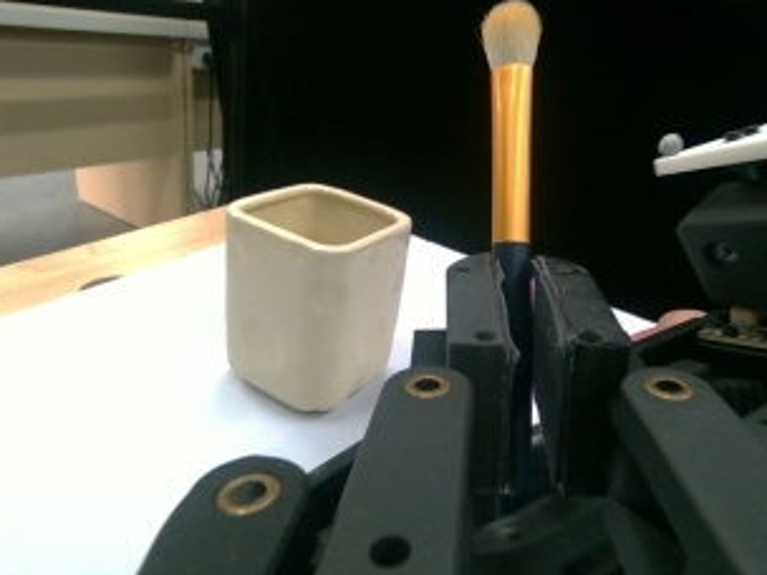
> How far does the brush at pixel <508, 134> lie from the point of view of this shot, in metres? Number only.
0.110
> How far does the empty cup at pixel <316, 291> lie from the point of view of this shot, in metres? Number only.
0.275
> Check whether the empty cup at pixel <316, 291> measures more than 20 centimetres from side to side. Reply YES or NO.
NO
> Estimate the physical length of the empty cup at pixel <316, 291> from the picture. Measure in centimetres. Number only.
13.8
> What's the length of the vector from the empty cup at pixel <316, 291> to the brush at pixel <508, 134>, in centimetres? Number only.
18.7
